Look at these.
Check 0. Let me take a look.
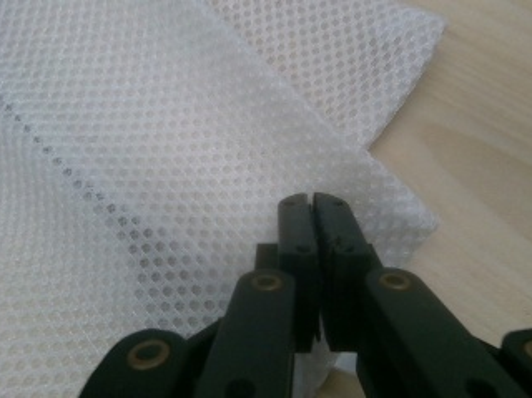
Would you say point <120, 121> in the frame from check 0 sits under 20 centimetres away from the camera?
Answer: Yes
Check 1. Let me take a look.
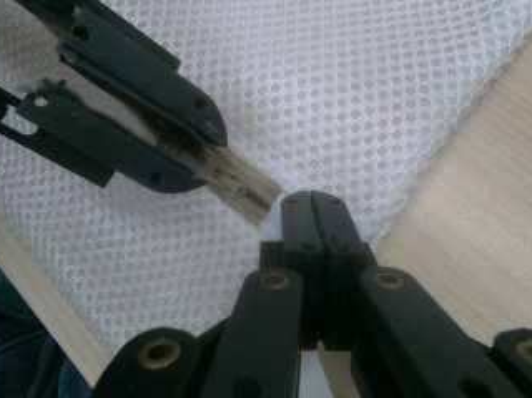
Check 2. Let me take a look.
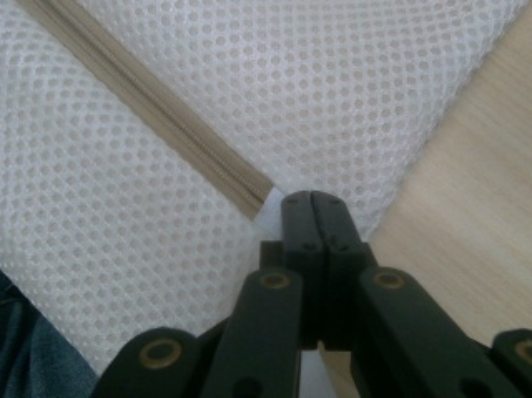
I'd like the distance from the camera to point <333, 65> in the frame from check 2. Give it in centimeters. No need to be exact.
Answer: 10 centimetres
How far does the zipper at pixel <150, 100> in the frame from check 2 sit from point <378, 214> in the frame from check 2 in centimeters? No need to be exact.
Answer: 7 centimetres
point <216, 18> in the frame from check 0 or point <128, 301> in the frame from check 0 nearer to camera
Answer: Point <128, 301> in the frame from check 0
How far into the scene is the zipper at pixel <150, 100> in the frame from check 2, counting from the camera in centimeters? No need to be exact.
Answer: 10 centimetres
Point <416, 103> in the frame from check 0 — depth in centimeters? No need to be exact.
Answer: 12 centimetres
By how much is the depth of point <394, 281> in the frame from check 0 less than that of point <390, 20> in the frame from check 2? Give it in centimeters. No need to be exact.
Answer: 3 centimetres
